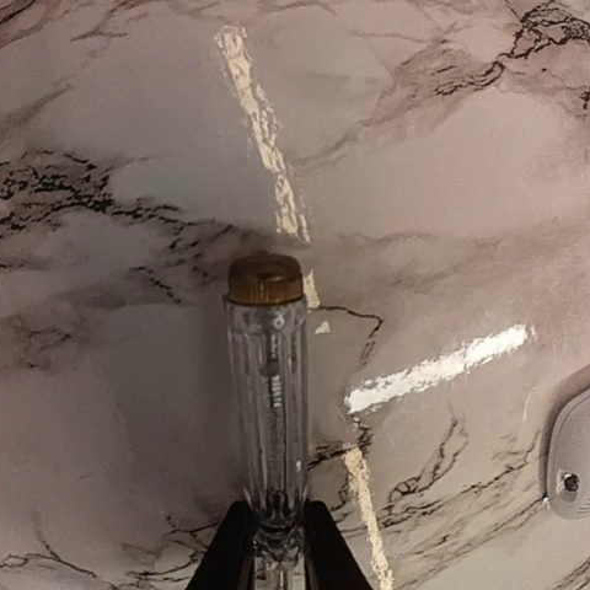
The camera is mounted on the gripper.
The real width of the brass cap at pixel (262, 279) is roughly 13 mm.
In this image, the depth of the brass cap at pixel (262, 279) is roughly 76 mm.
